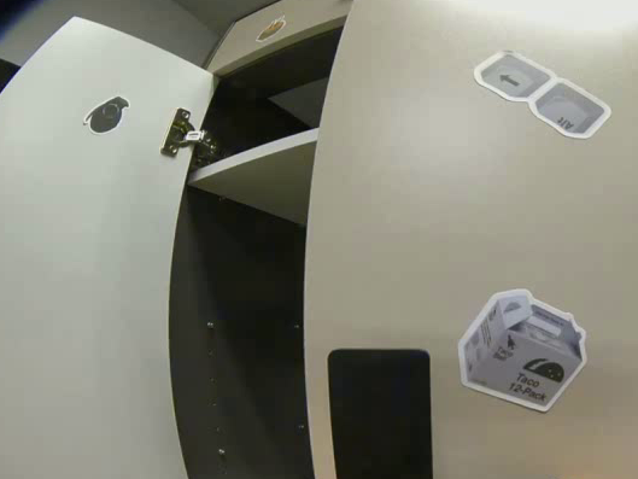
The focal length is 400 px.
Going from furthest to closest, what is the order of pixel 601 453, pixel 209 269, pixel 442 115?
pixel 209 269
pixel 442 115
pixel 601 453

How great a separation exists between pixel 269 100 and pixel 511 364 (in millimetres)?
540

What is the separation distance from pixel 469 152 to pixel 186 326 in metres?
0.346

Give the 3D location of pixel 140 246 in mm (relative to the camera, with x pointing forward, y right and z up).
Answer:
(356, -181, 2)

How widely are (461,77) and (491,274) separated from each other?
0.356ft

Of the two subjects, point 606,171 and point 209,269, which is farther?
point 209,269

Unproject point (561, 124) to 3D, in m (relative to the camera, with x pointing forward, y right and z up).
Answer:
(0.136, 0.096, 0.062)

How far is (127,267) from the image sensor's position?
340 millimetres

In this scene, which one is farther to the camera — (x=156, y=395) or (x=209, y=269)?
(x=209, y=269)

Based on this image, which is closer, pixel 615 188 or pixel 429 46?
pixel 615 188

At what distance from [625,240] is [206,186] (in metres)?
0.413

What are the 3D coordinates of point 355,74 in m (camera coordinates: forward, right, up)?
(0.184, 0.011, 0.098)

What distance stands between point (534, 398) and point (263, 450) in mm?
428

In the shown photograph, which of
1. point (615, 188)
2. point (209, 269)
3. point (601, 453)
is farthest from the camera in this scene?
point (209, 269)

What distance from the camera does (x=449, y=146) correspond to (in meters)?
0.152

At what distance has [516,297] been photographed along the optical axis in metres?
0.124

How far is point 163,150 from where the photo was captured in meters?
0.387

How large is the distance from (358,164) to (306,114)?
474 mm

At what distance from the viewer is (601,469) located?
3.55 inches

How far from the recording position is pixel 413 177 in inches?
6.05

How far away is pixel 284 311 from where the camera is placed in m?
0.533

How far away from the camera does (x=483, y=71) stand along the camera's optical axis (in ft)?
0.517

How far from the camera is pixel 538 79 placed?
146 millimetres
